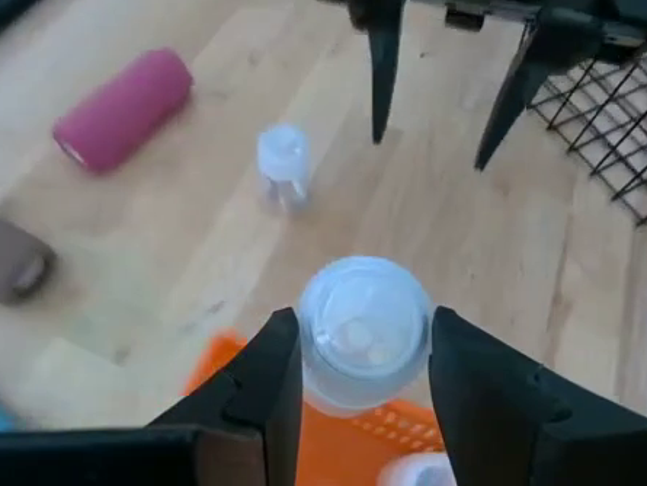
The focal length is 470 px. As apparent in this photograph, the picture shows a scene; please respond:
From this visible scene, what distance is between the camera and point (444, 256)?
0.332 m

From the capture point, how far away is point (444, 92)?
0.407m

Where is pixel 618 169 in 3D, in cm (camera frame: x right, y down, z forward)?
(23.9, -6.0, 37.9)

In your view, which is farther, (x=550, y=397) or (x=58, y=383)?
(x=58, y=383)

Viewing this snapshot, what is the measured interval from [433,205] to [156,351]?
21.7 centimetres

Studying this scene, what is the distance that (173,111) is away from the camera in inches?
14.49

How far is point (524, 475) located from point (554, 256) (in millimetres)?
309

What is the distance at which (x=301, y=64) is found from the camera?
410mm

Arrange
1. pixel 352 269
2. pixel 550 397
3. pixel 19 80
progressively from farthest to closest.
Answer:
pixel 19 80, pixel 352 269, pixel 550 397

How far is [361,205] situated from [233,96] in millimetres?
144

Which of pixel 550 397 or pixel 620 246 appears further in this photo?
pixel 620 246

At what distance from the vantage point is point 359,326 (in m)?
0.108

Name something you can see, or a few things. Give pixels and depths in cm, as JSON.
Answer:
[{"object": "white vial", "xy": [358, 333], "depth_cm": 10.8}]

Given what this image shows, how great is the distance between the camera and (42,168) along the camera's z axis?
1.123ft

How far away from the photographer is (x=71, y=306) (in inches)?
11.71

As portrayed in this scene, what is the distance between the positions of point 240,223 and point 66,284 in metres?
0.120

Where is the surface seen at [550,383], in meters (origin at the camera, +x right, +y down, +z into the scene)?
(0.033, 0.021, 0.069)

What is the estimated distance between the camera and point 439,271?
1.074 feet
